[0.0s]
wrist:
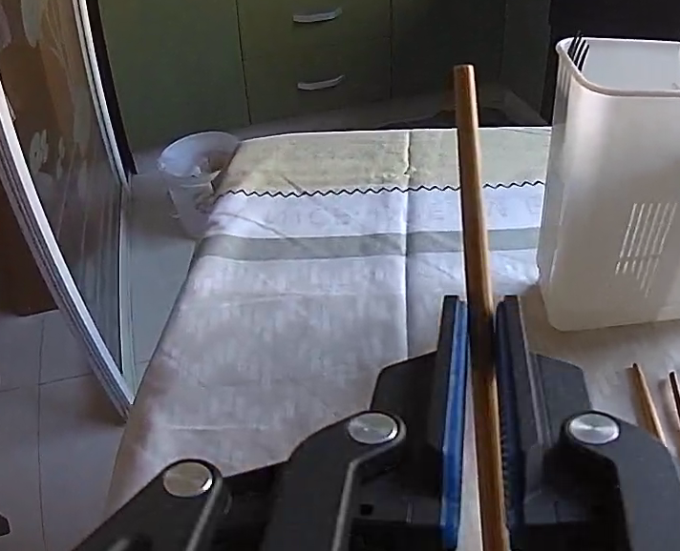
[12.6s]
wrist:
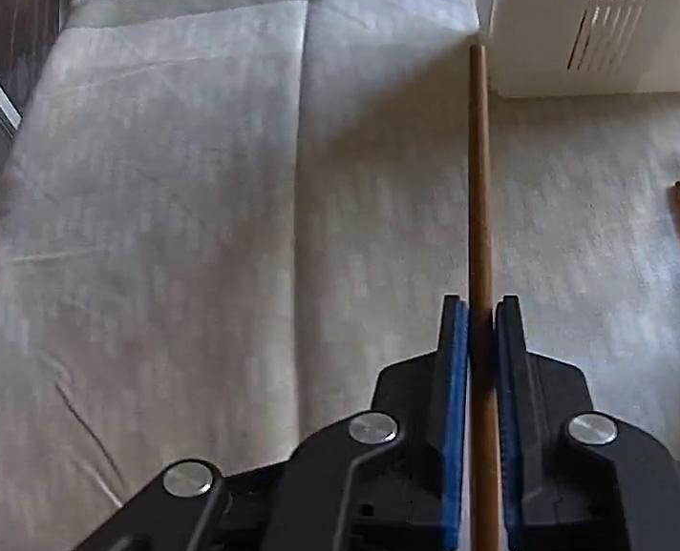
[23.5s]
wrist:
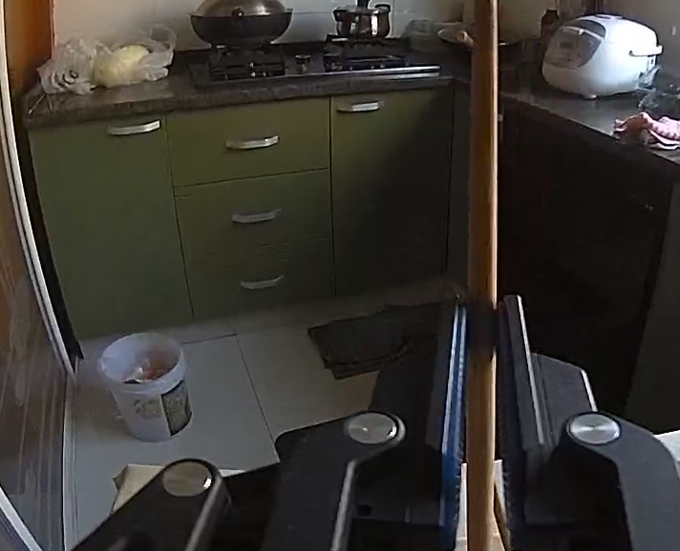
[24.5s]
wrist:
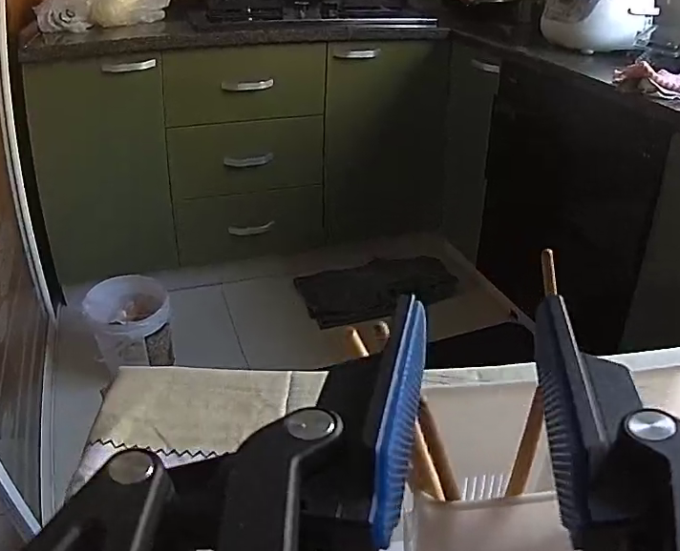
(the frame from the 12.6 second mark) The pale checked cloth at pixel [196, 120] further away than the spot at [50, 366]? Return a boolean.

True

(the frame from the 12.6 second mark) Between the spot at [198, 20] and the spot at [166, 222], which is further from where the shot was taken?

The spot at [198, 20]

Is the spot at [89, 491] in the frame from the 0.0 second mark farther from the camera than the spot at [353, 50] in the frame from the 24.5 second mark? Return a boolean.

False

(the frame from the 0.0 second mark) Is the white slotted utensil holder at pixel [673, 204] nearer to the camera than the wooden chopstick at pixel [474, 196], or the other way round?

The wooden chopstick

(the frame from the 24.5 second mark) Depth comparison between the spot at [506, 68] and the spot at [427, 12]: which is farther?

The spot at [427, 12]

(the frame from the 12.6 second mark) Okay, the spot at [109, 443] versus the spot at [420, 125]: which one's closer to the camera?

The spot at [109, 443]

